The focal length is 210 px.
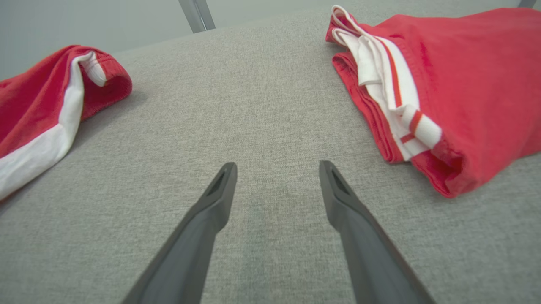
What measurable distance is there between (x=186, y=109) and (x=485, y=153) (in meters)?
0.207

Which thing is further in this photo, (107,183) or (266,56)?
(266,56)

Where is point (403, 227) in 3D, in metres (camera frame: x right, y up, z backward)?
(0.068, -0.039, -0.104)

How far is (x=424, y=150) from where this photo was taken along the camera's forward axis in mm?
107

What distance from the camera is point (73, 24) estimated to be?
1.984ft

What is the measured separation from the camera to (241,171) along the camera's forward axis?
5.50 inches

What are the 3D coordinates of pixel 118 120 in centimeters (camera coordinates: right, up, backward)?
(-14.6, 2.9, -19.7)

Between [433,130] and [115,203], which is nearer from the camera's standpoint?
[433,130]

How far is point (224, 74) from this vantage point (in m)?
0.214

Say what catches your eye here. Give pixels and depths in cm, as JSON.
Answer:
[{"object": "folded garment", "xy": [464, 76], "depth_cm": 12.7}]

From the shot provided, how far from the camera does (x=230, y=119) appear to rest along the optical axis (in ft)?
0.558

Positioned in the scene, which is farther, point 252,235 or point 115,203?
point 115,203

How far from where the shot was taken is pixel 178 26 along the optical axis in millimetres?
629

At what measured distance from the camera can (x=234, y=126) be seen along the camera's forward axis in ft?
0.540

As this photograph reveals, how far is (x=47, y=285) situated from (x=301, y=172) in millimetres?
174

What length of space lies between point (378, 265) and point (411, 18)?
0.217 meters

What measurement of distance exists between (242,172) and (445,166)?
11.2 cm

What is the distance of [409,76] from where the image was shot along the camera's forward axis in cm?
12.9
